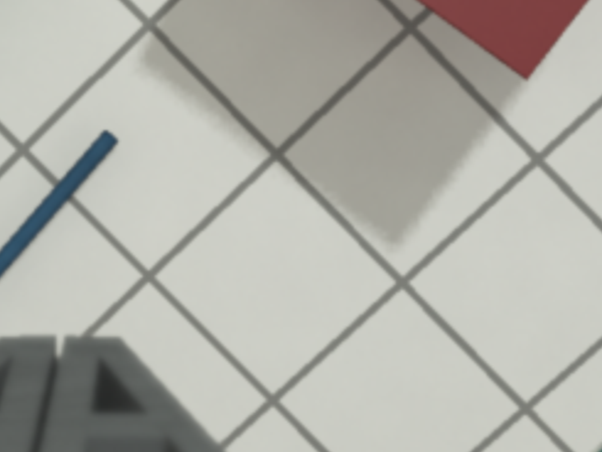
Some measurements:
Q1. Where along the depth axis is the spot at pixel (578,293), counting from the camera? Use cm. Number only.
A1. 34.1

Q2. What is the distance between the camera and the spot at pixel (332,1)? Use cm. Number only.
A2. 32.7

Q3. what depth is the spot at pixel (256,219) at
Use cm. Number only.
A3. 33.8

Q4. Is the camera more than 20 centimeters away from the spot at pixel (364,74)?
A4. Yes

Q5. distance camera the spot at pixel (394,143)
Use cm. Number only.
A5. 33.4

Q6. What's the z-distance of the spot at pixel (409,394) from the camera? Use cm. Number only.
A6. 34.7

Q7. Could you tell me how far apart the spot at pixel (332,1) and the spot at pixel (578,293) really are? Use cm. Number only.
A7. 8.8

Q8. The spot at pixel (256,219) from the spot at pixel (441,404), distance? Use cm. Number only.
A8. 6.2

